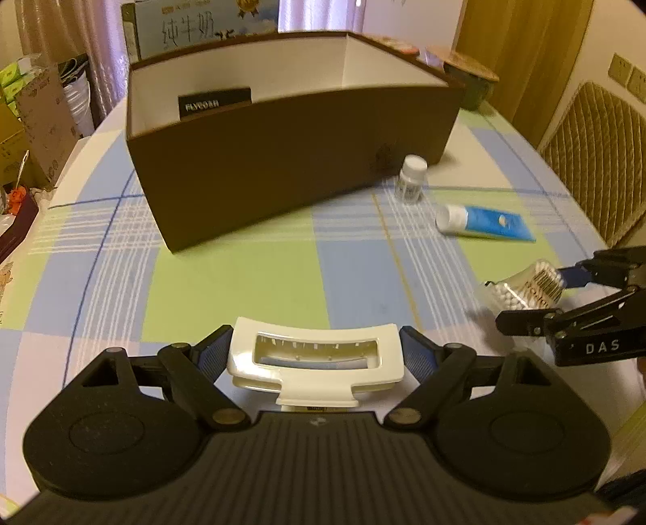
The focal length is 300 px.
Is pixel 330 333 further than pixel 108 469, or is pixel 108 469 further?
pixel 330 333

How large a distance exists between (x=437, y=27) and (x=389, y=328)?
85.7cm

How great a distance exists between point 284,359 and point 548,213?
41.3 centimetres

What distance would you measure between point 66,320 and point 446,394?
0.284 m

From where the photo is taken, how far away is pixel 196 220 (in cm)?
23.3

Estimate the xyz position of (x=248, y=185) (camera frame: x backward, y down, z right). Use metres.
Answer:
(-0.236, -0.059, -0.057)

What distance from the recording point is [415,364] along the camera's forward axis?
0.119m

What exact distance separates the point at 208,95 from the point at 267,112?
0.123m

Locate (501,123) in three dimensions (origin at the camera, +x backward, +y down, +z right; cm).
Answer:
(-48.9, -27.5, 37.4)

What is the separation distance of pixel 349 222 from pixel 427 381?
0.222m

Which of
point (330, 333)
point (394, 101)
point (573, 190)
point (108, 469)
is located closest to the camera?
point (108, 469)

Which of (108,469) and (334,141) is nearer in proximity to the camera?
(108,469)

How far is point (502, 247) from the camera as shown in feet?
0.933

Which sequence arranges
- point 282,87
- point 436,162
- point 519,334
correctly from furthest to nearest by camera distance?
1. point 282,87
2. point 436,162
3. point 519,334

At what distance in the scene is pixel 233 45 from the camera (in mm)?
327

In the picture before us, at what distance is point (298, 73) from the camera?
1.344 ft

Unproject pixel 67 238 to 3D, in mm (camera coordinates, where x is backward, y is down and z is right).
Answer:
(-244, -21, -275)

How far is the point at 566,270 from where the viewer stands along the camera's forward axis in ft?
0.638

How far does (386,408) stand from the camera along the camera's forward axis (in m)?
0.178

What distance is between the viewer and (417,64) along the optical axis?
31.2 cm

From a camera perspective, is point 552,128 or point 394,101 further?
point 552,128

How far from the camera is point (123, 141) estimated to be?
351 mm

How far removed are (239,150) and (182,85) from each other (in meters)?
0.239
